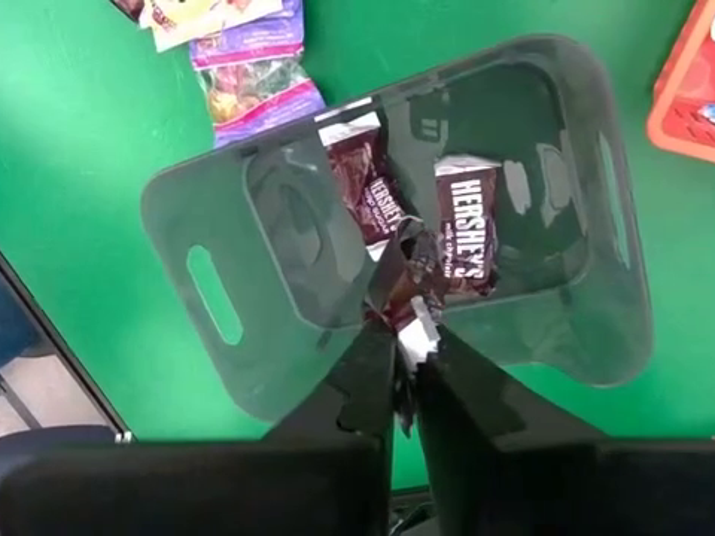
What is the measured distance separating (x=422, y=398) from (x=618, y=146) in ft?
0.392

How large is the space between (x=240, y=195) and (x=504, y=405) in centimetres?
24.3

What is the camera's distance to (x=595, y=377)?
0.197 meters

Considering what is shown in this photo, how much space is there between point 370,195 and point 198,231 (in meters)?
0.090

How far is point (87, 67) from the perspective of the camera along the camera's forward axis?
28.8cm

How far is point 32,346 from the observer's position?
63.8cm

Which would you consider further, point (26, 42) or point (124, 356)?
point (124, 356)

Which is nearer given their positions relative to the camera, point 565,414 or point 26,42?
point 565,414

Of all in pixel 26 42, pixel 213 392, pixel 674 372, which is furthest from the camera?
pixel 213 392

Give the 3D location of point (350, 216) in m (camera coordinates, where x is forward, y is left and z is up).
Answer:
(0.279, 0.004, 0.029)

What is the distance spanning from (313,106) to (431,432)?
202mm

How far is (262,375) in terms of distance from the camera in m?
0.267

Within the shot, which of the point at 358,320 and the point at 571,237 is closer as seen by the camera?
the point at 571,237

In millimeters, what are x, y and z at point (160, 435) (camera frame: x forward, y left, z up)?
(409, 167, -142)

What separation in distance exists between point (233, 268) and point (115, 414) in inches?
9.36

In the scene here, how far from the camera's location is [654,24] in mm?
208

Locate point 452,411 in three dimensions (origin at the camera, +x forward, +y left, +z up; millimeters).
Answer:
(75, -15, -22)

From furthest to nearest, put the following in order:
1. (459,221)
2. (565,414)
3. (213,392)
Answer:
(213,392)
(459,221)
(565,414)

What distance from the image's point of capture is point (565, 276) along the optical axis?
10.17 inches

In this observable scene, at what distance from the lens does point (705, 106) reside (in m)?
0.204

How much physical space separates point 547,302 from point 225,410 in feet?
0.823

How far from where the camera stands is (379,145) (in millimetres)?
248

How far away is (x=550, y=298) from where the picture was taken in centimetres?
25.9
